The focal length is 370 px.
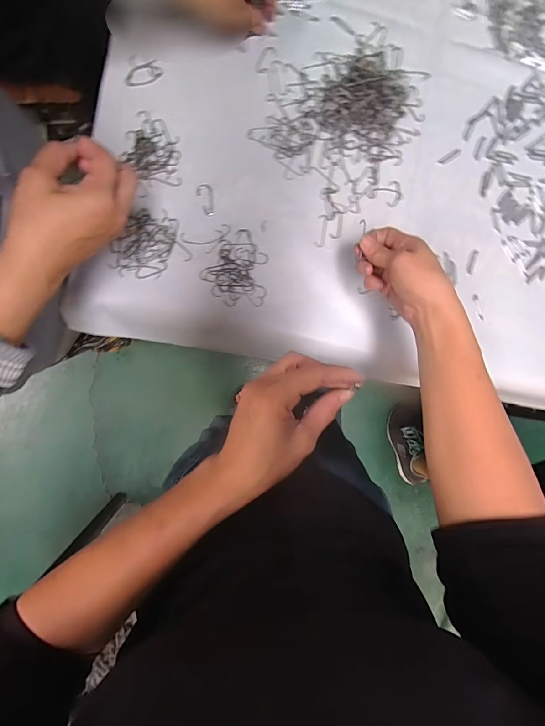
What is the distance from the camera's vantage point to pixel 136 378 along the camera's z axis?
1195mm

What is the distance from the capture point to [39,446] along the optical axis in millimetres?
1183

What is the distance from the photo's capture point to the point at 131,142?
0.43m

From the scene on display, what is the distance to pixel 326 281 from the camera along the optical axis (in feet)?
1.51

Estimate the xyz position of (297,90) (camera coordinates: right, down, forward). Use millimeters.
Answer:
(31, -337, 453)

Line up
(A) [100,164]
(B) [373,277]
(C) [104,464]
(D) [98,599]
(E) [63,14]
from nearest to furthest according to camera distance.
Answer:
(D) [98,599]
(A) [100,164]
(B) [373,277]
(E) [63,14]
(C) [104,464]

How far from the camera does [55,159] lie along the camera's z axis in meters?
0.28

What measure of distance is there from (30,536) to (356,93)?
147.7 cm

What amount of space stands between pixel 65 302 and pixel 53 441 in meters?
0.95

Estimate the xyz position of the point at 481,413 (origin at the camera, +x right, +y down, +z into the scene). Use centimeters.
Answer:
(17.3, 4.2, 30.1)

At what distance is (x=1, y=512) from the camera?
118.5 cm

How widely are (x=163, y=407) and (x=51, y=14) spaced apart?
0.95m

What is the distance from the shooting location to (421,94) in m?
0.47

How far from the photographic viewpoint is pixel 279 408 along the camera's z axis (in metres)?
0.25

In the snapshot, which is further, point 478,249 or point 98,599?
point 478,249

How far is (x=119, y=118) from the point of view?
0.43 m

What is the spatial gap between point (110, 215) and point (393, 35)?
44.4cm

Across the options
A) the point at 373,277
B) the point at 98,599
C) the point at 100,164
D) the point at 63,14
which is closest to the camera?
the point at 98,599

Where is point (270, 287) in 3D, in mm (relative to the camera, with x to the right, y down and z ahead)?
(-2, -93, 453)

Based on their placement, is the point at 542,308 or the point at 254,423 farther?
the point at 542,308

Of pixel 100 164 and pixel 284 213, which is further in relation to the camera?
pixel 284 213

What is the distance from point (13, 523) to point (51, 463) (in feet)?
0.77

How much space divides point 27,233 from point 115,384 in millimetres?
992
